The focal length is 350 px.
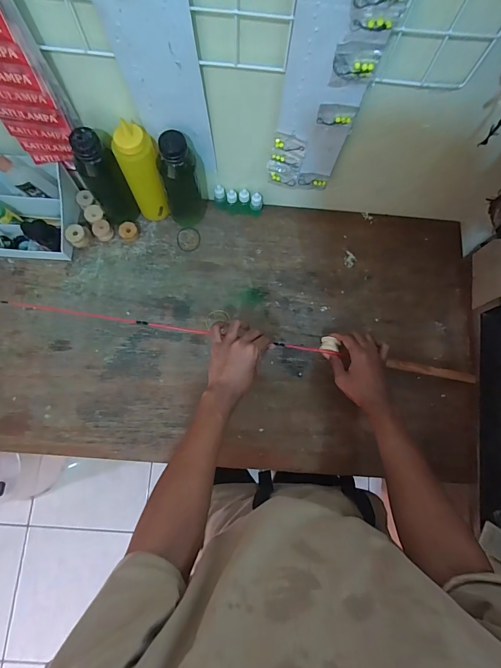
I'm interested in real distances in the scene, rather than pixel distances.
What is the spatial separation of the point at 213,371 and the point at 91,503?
3.354 ft

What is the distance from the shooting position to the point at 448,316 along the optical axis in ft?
2.197

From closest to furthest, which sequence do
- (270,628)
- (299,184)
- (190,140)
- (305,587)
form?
(270,628), (305,587), (190,140), (299,184)

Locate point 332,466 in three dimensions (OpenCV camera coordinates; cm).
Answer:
(13.8, 22.1, 59.4)

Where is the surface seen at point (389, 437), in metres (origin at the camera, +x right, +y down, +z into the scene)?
(0.187, 0.140, 0.478)

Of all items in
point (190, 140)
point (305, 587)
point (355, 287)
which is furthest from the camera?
point (355, 287)

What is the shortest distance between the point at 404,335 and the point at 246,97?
468 millimetres

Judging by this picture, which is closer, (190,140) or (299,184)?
(190,140)

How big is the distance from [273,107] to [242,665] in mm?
577

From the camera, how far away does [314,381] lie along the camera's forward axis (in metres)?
0.636

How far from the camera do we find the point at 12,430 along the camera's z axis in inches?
23.06

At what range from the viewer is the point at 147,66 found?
421mm

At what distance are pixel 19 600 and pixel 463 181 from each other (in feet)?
5.478

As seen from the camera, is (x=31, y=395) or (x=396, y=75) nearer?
(x=396, y=75)

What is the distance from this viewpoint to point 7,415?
0.592 metres

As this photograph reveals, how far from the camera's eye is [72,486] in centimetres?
125.8

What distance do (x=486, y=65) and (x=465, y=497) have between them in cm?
70.8

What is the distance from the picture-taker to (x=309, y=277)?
66.8 centimetres

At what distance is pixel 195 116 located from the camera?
0.501 meters

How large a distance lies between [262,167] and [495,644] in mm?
630

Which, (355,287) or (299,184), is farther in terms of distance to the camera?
(355,287)

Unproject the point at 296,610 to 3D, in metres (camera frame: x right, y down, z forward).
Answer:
(0.033, 0.202, 0.259)

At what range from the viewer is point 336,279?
2.200 ft
